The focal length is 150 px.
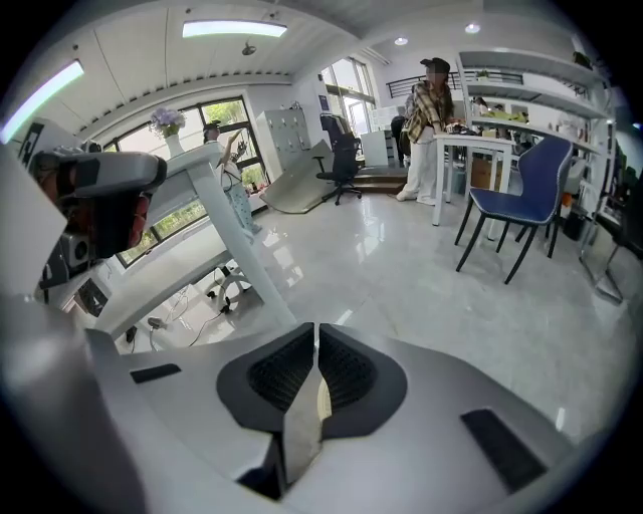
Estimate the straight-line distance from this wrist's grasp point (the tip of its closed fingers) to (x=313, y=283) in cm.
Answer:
92.9

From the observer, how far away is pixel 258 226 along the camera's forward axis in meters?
2.199

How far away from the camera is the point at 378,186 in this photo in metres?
2.241

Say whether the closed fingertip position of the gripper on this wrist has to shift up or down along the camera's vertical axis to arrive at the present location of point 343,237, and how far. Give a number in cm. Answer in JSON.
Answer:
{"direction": "up", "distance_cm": 19.8}

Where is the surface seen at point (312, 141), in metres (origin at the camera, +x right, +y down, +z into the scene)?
(-0.108, -2.464, 2.915)

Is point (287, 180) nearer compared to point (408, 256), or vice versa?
point (408, 256)

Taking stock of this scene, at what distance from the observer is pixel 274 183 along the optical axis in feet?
8.587

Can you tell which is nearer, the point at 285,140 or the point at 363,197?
the point at 363,197

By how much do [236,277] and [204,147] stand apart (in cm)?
104.6

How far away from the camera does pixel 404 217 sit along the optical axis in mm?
1443

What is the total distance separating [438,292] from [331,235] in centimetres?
105.1

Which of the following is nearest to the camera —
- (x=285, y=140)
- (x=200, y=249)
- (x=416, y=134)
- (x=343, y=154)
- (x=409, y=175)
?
(x=200, y=249)

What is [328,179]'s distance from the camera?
2210 mm

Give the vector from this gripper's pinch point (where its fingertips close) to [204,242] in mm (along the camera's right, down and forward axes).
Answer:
(-369, -87, 330)

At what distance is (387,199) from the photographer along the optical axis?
1.951 metres

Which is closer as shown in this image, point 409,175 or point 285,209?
point 409,175

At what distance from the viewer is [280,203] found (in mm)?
2579

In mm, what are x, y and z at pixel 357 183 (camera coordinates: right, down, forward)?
(734, -1303, 2655)

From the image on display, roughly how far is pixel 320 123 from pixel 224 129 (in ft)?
6.905

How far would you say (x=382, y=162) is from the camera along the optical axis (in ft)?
9.503

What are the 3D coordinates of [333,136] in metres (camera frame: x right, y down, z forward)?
(0.371, -2.856, 3.178)

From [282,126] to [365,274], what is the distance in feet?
10.139

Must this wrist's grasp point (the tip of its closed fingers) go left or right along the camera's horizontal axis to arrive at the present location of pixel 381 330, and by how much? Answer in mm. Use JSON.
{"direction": "right", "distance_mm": 304}

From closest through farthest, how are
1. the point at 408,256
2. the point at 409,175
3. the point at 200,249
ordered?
the point at 200,249 → the point at 408,256 → the point at 409,175

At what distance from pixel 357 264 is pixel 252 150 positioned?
3422 millimetres

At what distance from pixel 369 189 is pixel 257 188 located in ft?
7.680

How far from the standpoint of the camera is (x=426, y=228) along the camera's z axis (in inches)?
46.72
